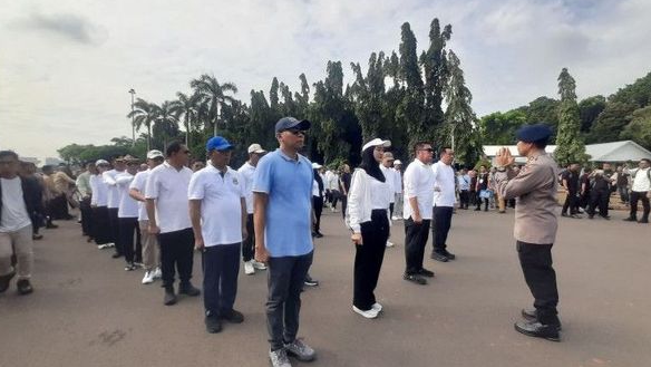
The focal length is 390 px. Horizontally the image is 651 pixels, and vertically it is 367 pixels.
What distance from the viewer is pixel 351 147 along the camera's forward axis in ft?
117

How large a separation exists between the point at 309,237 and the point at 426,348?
152cm

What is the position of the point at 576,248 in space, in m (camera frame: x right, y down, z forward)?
(5.20, 1.34, 8.03)

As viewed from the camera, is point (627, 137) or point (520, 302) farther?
point (627, 137)

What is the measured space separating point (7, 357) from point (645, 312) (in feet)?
21.4

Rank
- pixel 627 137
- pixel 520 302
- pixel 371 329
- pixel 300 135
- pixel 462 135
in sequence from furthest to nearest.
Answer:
pixel 627 137, pixel 462 135, pixel 520 302, pixel 371 329, pixel 300 135

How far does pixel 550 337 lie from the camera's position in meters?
3.69

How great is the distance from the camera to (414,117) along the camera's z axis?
27.1 m

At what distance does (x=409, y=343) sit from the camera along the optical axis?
364cm

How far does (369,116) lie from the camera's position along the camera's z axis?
3054 centimetres

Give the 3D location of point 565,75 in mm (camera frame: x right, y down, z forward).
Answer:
(25025, -11271, 40419)

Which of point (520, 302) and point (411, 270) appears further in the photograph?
point (411, 270)

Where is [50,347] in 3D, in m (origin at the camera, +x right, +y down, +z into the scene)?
(-2.54, 1.51, 3.58)

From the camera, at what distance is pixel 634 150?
133 ft

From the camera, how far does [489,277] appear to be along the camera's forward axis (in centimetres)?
586

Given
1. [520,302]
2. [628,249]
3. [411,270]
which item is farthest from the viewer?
[628,249]

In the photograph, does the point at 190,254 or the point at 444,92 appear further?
the point at 444,92

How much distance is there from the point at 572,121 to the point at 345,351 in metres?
44.7

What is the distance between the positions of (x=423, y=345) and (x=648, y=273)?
485 cm

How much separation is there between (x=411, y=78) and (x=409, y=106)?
6.44 ft

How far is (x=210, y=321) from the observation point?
12.8ft

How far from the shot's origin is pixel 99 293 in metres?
5.16

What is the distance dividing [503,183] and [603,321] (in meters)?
1.90
